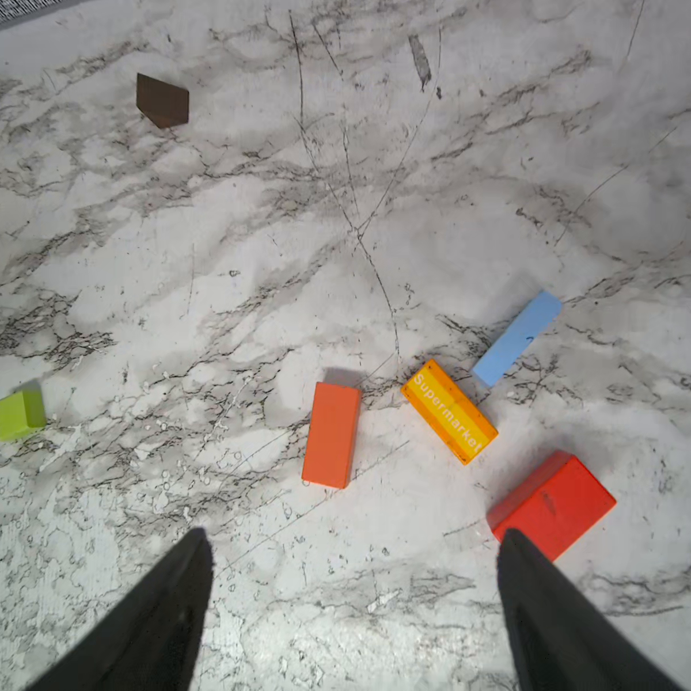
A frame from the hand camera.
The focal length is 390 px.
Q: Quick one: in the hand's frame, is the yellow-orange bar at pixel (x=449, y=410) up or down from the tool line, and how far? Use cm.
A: The TCP, moving up or down in gripper coordinates to center on the yellow-orange bar at pixel (x=449, y=410), needs to go 5.9 centimeters down.
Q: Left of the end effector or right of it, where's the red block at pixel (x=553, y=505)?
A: I'm going with right.
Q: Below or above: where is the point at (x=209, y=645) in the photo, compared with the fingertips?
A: In the photo, the point at (x=209, y=645) is below the fingertips.
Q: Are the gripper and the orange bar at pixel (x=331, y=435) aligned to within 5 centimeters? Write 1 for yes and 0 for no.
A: 0
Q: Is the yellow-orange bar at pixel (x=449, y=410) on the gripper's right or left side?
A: Looks like right.
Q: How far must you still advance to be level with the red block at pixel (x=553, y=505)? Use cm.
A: Around 8.1 centimeters to go.
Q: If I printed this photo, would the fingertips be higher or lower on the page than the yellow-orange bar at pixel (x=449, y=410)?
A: The fingertips are lower in the photo.
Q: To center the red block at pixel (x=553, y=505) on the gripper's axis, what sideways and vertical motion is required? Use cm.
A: To line the gripper up with the red block at pixel (x=553, y=505) in its own frame, it should move 10.6 centimeters to the right and 8.2 centimeters down.
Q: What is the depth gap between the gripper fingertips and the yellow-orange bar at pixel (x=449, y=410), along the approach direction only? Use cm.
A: Close to 12.9 centimeters.
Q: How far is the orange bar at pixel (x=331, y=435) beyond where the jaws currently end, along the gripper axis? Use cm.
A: About 13.3 centimeters along the axis.
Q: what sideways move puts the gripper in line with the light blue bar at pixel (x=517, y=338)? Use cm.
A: Roughly 9.4 centimeters to the right for the light blue bar at pixel (x=517, y=338).
